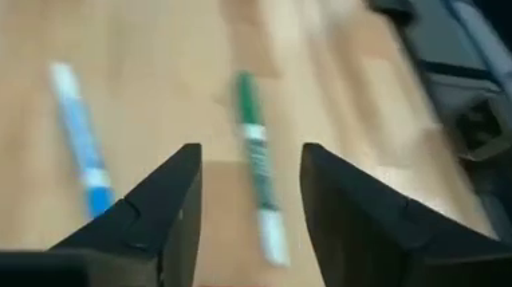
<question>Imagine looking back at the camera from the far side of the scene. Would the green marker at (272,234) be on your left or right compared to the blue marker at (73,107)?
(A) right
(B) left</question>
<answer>(B)</answer>
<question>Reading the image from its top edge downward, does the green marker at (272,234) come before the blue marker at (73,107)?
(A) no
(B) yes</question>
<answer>(A)</answer>
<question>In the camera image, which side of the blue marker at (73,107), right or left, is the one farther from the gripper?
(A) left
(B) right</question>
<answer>(A)</answer>
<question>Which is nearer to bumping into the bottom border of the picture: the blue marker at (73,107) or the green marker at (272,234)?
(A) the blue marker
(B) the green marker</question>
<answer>(B)</answer>
